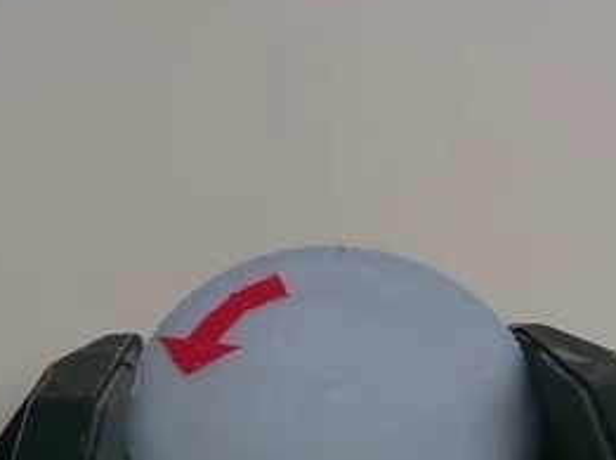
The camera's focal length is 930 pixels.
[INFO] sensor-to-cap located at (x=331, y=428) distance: 11 centimeters.
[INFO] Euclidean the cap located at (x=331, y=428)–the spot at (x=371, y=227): 14 centimeters.
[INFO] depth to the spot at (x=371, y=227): 24 centimeters.
